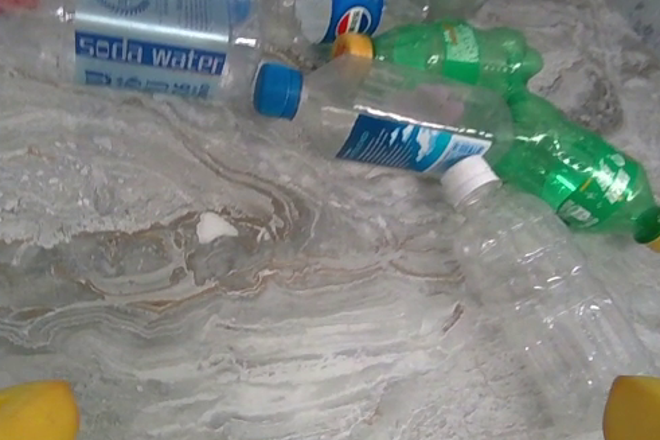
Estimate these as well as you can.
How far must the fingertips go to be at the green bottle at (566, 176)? 31 centimetres
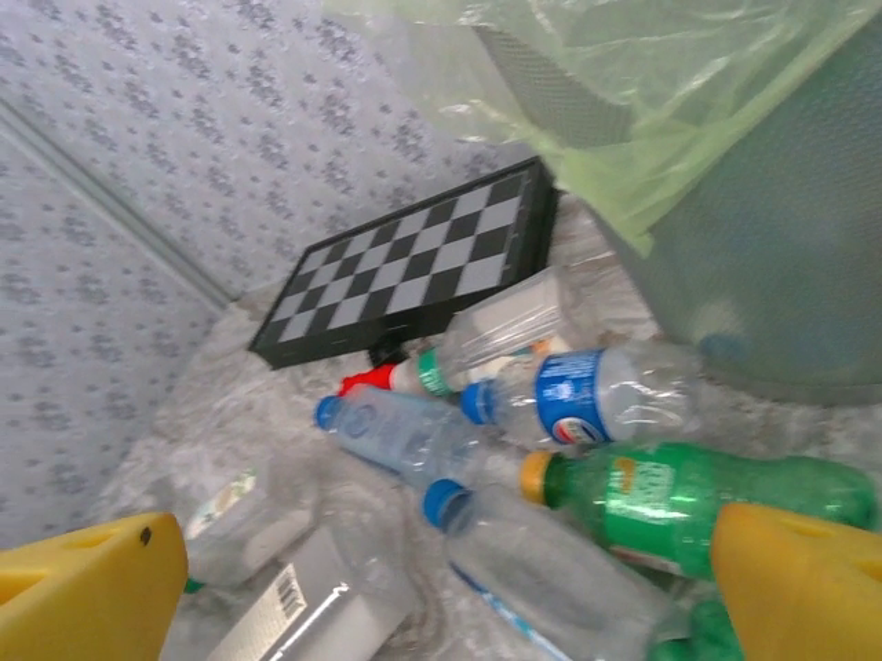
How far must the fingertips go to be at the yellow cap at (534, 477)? 21 centimetres
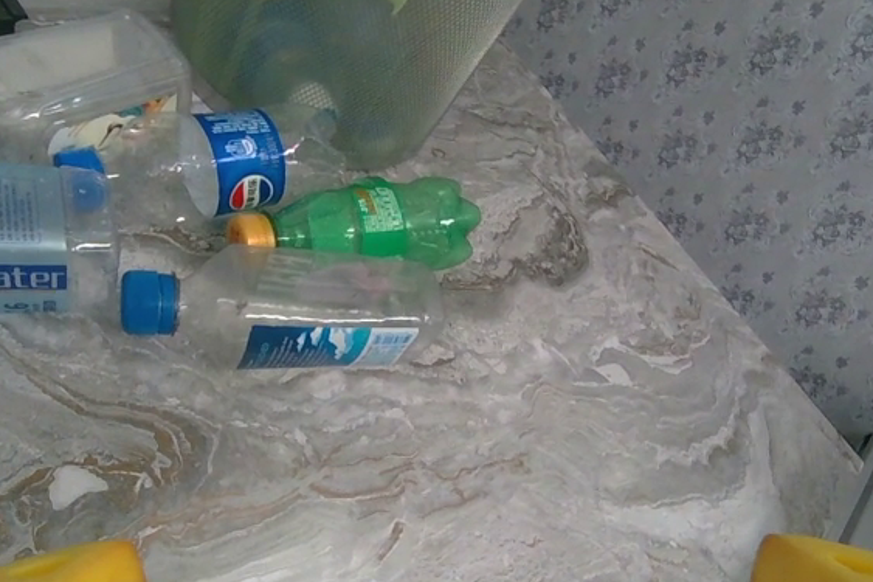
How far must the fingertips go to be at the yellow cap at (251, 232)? 27 centimetres
